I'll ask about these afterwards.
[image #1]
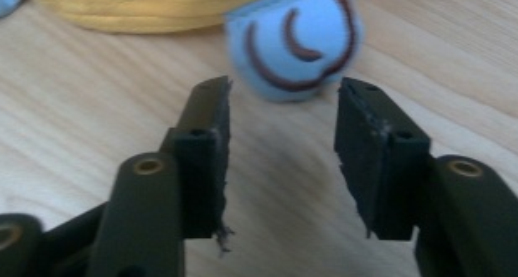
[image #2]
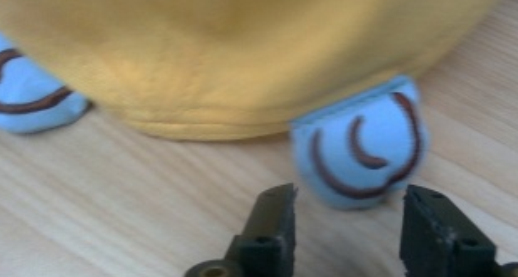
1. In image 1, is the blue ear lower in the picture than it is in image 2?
no
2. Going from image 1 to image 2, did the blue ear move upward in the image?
no
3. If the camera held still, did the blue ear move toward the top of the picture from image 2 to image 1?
yes
